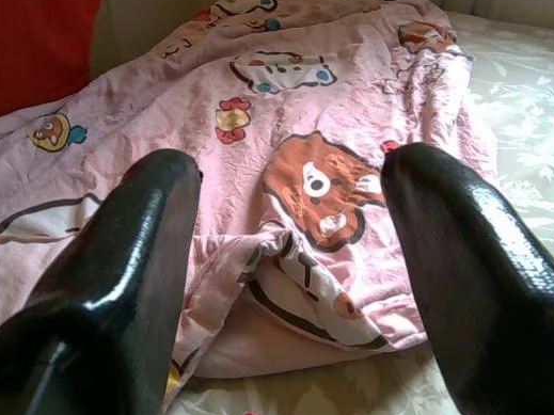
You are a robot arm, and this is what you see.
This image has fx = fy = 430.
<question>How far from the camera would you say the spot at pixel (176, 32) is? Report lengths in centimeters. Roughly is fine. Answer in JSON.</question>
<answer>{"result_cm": 96}</answer>
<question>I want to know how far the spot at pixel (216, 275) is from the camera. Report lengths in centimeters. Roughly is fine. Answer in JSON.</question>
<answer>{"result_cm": 40}</answer>
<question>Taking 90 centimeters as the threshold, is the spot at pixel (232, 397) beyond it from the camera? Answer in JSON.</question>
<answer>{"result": false}</answer>
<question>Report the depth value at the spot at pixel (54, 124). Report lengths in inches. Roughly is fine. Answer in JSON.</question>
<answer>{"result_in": 25}</answer>
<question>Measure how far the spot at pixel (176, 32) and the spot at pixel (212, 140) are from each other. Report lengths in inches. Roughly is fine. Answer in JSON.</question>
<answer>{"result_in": 17}</answer>
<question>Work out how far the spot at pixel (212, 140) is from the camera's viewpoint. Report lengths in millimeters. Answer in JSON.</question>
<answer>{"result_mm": 662}</answer>
